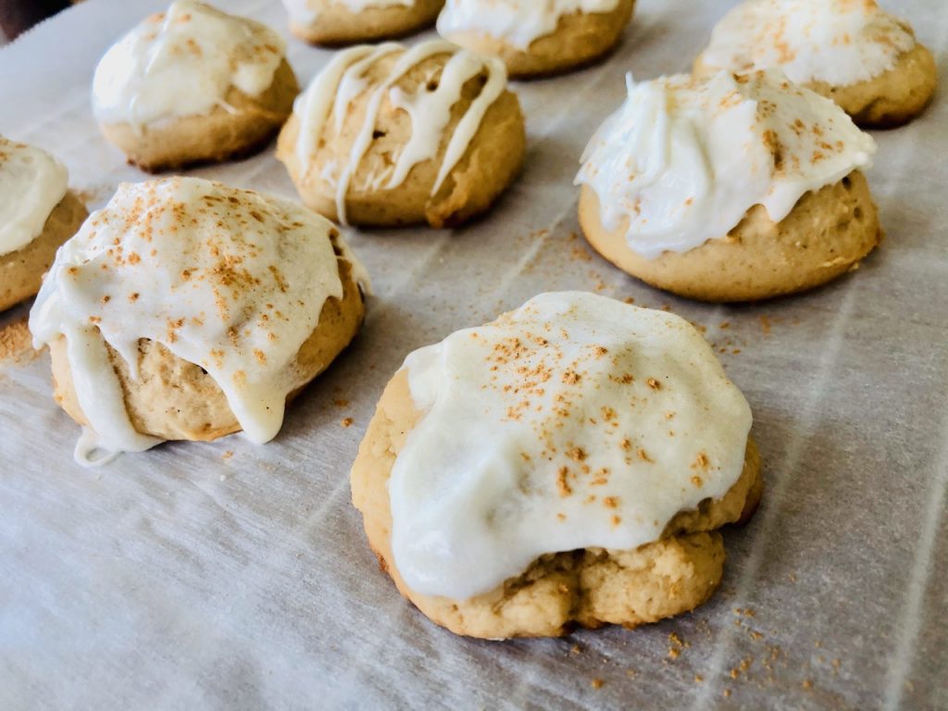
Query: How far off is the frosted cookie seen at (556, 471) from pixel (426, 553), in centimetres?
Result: 2.4 cm.
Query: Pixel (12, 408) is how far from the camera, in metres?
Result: 0.256 m.
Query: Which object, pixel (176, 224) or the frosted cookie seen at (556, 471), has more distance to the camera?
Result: Pixel (176, 224).
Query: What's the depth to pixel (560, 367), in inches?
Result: 8.1 in.
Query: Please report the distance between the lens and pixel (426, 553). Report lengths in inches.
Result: 7.5 in.
